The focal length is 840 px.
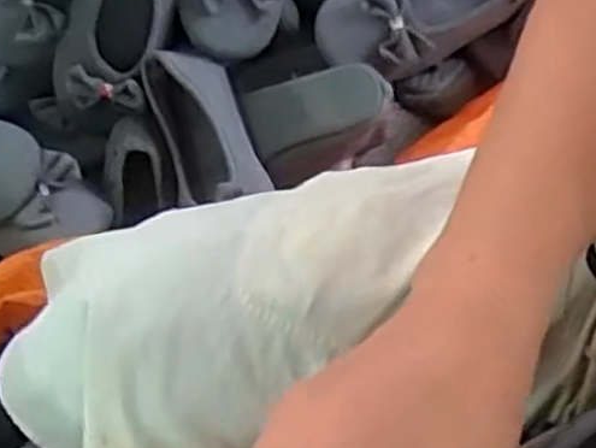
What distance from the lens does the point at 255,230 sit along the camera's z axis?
0.402m

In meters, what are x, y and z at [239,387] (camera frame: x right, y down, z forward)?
(-0.028, 0.075, 0.389)

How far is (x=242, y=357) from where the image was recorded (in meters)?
0.386

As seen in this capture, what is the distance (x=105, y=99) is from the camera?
0.738m

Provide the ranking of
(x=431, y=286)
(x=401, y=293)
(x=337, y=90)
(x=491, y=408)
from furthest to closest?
(x=337, y=90) > (x=401, y=293) > (x=431, y=286) > (x=491, y=408)

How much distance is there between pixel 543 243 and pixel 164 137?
46.7cm

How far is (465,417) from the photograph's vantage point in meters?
0.266

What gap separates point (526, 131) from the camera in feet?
1.093

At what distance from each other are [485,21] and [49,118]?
421mm

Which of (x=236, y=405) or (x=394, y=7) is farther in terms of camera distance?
(x=394, y=7)

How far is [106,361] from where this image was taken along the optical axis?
0.380 m

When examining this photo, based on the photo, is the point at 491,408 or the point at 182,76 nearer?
the point at 491,408

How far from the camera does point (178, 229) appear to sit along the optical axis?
0.417 metres

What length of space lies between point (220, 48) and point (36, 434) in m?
0.398

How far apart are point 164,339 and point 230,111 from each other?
38.4 cm

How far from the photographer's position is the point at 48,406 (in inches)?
16.79

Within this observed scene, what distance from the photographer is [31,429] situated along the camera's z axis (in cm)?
44.8

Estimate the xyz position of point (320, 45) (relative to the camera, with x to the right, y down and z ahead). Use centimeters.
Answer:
(2.1, -16.4, 76.0)

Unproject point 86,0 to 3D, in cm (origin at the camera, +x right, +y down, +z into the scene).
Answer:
(-18.4, -19.4, 70.9)

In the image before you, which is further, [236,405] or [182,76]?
[182,76]

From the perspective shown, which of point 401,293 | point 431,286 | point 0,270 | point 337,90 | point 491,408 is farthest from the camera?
point 337,90

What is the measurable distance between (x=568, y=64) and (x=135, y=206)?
46.7cm

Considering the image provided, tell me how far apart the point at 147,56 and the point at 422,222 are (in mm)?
396
